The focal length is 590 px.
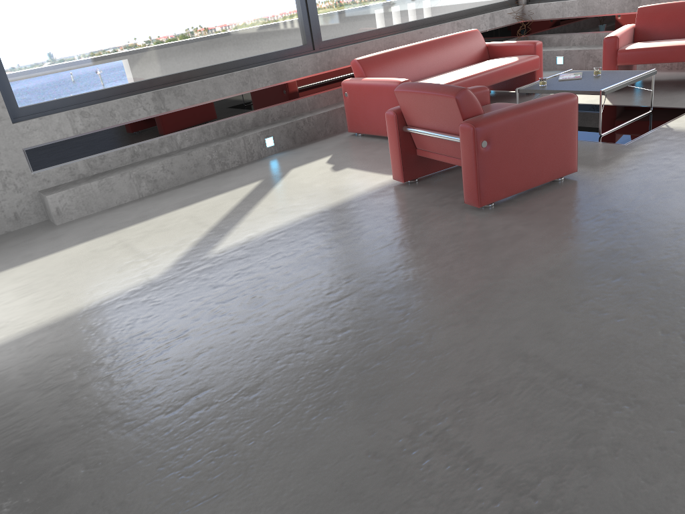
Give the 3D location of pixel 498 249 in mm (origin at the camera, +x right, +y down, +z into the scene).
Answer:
(991, -45, 3764)

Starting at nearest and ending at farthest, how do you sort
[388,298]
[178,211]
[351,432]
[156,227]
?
1. [351,432]
2. [388,298]
3. [156,227]
4. [178,211]

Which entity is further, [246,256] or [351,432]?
[246,256]

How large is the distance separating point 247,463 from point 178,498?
0.93 ft

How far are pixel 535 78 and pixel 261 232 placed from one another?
16.1 ft

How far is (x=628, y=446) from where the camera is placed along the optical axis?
7.01 ft

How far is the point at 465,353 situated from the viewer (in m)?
2.80

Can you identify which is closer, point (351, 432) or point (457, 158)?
point (351, 432)

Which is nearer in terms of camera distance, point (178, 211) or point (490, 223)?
point (490, 223)

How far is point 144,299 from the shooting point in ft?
12.8

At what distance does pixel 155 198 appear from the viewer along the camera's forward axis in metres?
6.08

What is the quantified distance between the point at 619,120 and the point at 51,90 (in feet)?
18.8

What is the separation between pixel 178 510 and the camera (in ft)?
7.15

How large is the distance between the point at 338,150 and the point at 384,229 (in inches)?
101

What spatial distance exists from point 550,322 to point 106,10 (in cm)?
538

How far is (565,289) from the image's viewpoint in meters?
3.20

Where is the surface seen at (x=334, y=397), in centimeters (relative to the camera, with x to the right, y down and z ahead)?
(-3, 63, 265)

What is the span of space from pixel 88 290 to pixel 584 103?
229 inches

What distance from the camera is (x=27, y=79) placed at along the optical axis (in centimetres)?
570

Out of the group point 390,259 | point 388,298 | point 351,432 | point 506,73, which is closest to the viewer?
point 351,432

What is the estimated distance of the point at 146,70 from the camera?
20.9 feet

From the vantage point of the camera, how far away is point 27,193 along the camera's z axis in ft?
19.0

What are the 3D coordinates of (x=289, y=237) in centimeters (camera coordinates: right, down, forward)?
(-40, -15, 451)
